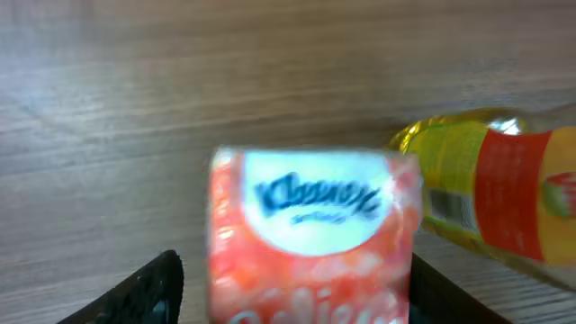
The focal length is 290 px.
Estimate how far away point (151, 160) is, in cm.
17.0
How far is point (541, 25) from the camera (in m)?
0.19
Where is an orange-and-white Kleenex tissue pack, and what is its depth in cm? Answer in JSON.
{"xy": [315, 210], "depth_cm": 8.0}
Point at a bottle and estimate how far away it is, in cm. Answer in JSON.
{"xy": [499, 166], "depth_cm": 10.0}
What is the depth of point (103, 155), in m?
0.17
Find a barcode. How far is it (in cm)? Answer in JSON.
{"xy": [453, 205], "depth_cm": 12.2}
